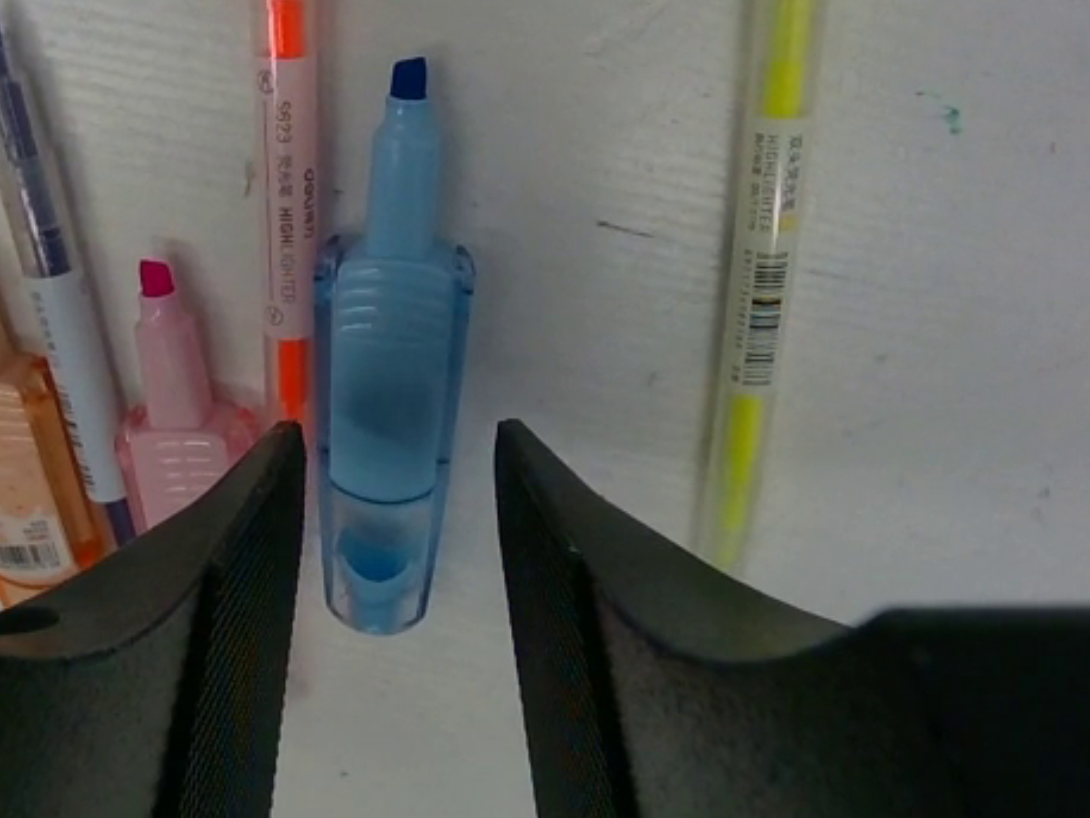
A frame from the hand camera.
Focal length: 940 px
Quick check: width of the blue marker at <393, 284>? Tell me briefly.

Around 2.4 cm across.

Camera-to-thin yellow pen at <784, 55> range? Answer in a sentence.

It's roughly 13.6 cm from the lens.

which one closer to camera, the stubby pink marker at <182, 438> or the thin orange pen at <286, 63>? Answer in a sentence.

It looks like the thin orange pen is nearer.

